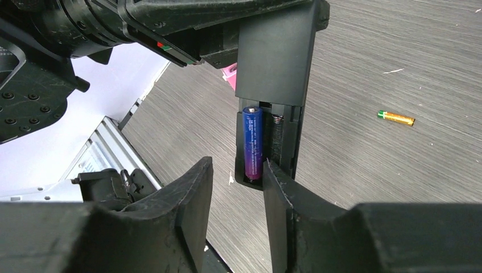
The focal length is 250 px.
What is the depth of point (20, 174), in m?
0.58
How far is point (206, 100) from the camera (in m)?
0.49
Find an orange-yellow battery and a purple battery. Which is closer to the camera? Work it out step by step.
Orange-yellow battery: at (385, 115), depth ≈ 32.6 cm
Purple battery: at (252, 112), depth ≈ 12.4 cm
Comparison: 12.4 < 32.6
Closer: purple battery
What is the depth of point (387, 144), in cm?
32.2
